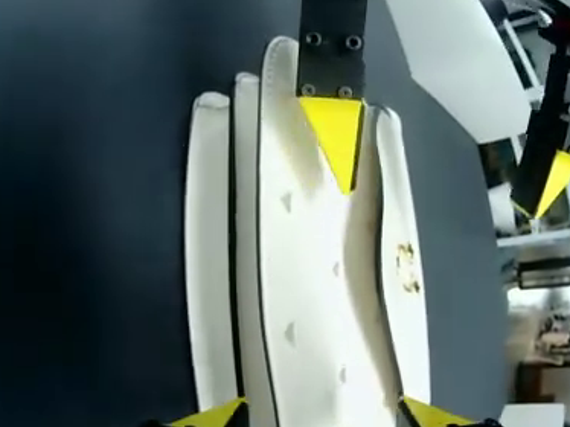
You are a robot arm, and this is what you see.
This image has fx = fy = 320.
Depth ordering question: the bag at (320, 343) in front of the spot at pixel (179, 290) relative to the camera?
yes
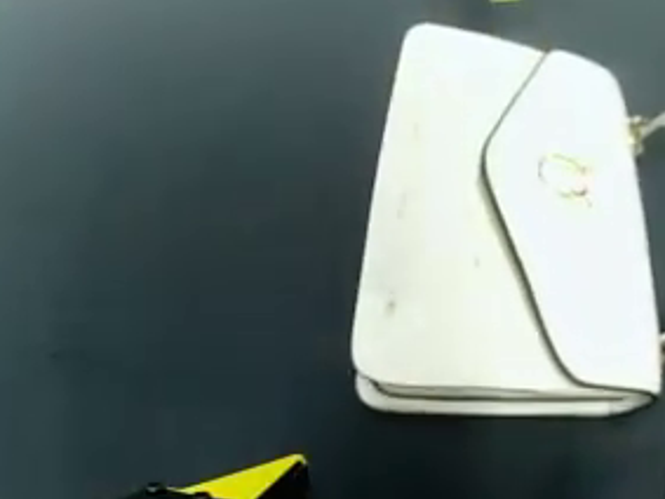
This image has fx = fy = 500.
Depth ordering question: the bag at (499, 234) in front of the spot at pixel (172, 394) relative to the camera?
yes
